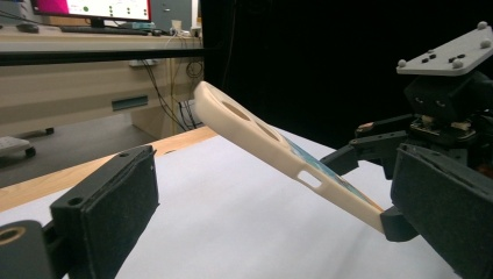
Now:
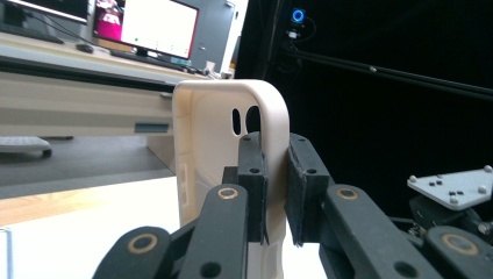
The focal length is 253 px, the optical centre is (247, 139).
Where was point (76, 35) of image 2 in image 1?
[16, 16]
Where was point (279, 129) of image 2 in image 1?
moved
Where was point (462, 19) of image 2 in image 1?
out of view
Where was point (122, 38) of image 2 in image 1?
[70, 10]
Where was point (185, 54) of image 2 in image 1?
[145, 15]
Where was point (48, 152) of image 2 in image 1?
[31, 151]
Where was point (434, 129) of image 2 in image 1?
[420, 40]
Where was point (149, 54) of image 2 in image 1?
[106, 23]
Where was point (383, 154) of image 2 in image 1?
[370, 78]
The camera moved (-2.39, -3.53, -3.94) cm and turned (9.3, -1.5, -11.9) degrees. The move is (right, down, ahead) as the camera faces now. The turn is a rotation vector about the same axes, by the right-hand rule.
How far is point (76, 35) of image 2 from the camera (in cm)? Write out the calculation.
In image 1: (16, 16)
Lens distortion: small
Without the rotation = (16, 16) rotated by (-9.3, 1.5, 11.9) degrees = (67, 26)
Parallax in x = 67 - 76 = -9 px, too small to triangulate
Estimated depth: about 150.1 cm
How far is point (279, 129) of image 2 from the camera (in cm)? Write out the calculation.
In image 1: it moved, so can't triangulate
Estimated depth: about 9.6 cm
